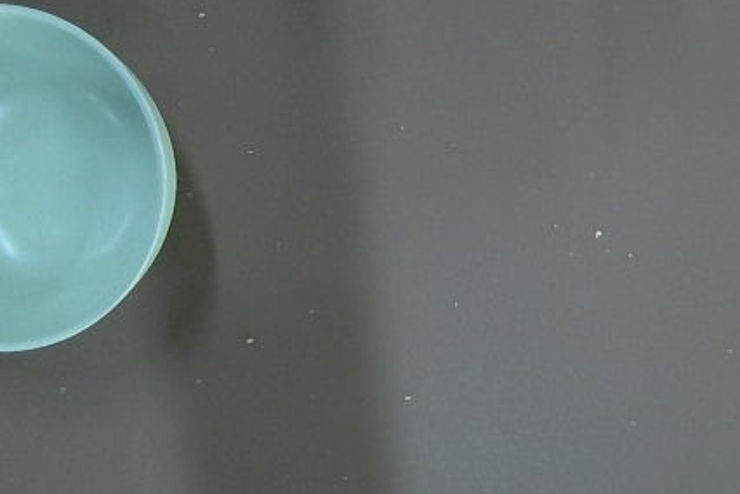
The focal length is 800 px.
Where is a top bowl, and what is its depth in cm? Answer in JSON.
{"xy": [39, 171], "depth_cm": 36.1}
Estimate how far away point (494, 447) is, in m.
0.372
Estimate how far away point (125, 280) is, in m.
0.321
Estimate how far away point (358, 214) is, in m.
0.365
